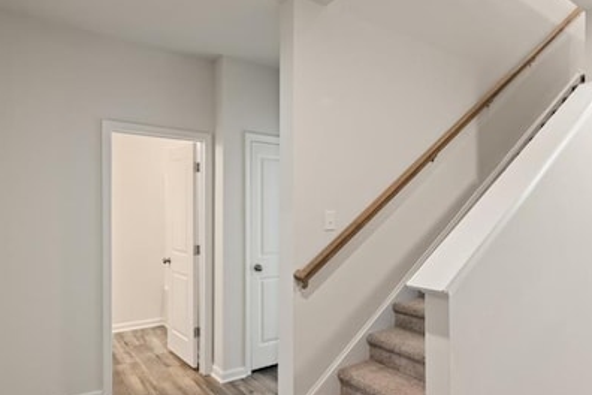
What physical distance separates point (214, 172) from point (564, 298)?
2677mm

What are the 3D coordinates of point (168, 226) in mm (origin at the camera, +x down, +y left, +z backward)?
(310, 1263, -4499)

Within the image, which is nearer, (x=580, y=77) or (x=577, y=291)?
(x=577, y=291)

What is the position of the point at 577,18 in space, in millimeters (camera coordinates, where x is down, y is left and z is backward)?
(-1500, -2394, -3732)

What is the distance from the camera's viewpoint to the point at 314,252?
8.59ft

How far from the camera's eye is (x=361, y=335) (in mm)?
2749

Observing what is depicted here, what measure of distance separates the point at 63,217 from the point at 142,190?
90.9 inches

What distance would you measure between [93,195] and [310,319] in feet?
5.80

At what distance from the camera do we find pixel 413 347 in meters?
2.46

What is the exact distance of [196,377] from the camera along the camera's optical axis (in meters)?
3.54

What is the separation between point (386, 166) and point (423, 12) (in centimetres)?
103

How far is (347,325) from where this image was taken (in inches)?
107

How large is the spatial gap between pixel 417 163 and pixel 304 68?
102 cm

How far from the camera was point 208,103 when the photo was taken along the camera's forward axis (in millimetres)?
3719

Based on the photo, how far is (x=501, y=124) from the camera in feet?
12.4

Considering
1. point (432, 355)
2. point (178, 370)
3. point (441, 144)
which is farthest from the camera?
point (178, 370)

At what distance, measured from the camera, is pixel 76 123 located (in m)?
3.17

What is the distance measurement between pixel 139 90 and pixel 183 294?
178 centimetres

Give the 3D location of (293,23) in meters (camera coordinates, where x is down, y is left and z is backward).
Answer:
(-0.99, 0.00, -2.66)

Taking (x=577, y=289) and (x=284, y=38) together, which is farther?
(x=284, y=38)

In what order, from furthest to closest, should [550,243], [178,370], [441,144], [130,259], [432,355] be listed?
[130,259], [178,370], [441,144], [550,243], [432,355]

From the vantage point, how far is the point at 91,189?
3189 mm
